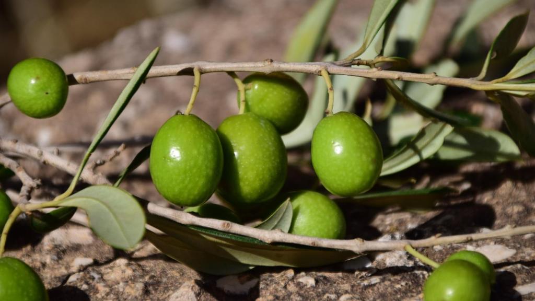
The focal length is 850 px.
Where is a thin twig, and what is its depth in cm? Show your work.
Location: (106, 158)
Opposite edges: (88, 169), (126, 146)
Size in pixels = sqrt((126 - 88)^2 + (169 - 146)^2) = 44 px
Actual size: about 1.2 cm
Depth = focal length * actual size / size in pixels = 850 * 1.2 / 44 = 23.2 cm
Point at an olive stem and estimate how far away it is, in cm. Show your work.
Location: (194, 90)
Opposite edges: (188, 114), (198, 68)
Size in pixels = sqrt((198 - 188)^2 + (114 - 68)^2) = 47 px
Actual size: about 1.3 cm
Depth = focal length * actual size / size in pixels = 850 * 1.3 / 47 = 23.5 cm
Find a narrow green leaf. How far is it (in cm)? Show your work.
Location: (248, 246)
Opposite edges: (149, 222), (354, 256)
Size in pixels = sqrt((354 - 149)^2 + (256 - 222)^2) = 208 px
Actual size: about 5.6 cm
Depth = focal length * actual size / size in pixels = 850 * 5.6 / 208 = 22.9 cm
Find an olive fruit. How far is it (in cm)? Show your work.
Location: (185, 160)
Opposite edges: (184, 115), (186, 205)
Size in pixels = sqrt((186 - 184)^2 + (205 - 115)^2) = 90 px
Actual size: about 2.3 cm
Depth = focal length * actual size / size in pixels = 850 * 2.3 / 90 = 21.7 cm
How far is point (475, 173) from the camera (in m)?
0.280
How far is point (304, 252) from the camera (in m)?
0.227
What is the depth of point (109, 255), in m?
0.252
